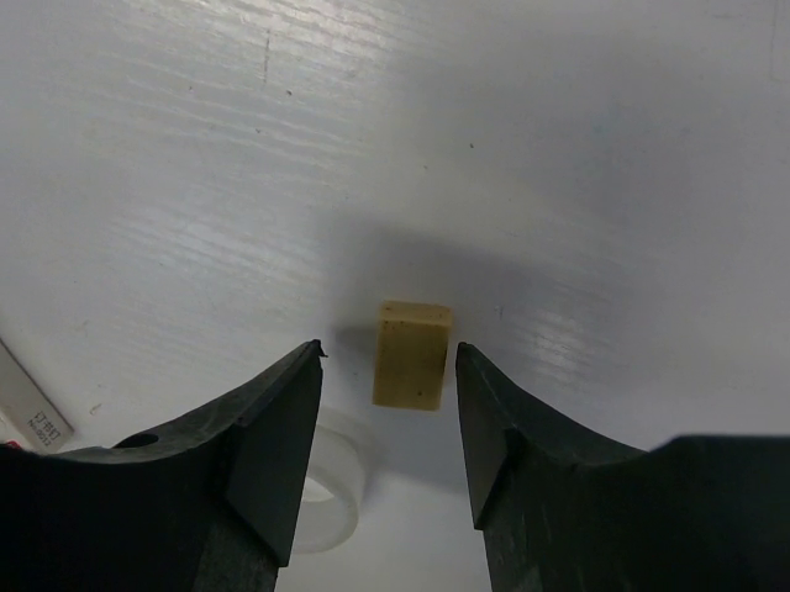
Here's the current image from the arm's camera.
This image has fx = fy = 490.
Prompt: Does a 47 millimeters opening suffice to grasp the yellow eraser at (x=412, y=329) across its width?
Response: yes

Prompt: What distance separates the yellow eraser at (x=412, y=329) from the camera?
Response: The yellow eraser at (x=412, y=329) sits about 14.6 centimeters away.

